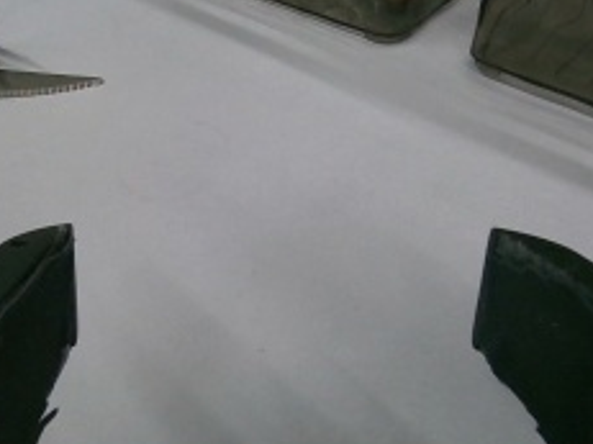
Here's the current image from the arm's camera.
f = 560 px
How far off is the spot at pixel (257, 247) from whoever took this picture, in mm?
160 millimetres.
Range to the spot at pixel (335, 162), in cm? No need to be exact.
18 centimetres.
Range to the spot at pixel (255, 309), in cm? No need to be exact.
15 centimetres.
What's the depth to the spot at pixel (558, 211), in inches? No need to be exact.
6 inches.
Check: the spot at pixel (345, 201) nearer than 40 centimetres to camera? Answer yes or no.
Yes.
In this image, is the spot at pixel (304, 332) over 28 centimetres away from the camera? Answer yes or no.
No.
